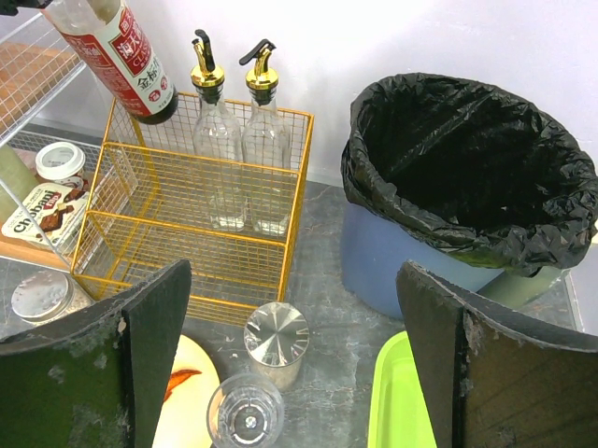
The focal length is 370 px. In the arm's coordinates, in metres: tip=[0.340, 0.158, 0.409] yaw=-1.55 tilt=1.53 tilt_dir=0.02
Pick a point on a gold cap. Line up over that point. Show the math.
Gold cap: pixel (206, 75)
Spot straight below the gripper: (279, 424)
Gap right in the image ≈ -0.085 m
Gap up in the image ≈ 0.278 m
Image right, in the arm's axes = (cos(yaw), sin(yaw)) = (cos(-1.55), sin(-1.55)) = (0.021, -1.000)
Image up, in the arm's axes = (-sin(yaw), cos(yaw)) = (1.000, 0.021)
Move = gap right × image right + gap up × image up = -0.085 × (0.021, -1.000) + 0.278 × (1.000, 0.021) = (0.276, 0.091) m
Goal = tip + move = (0.340, 0.158) + (0.276, 0.091) = (0.616, 0.249) m
Distance to move = √(0.276² + 0.091²) = 0.291 m
Lined up already (within 0.02 m)? 0.291 ≥ 0.02, so no
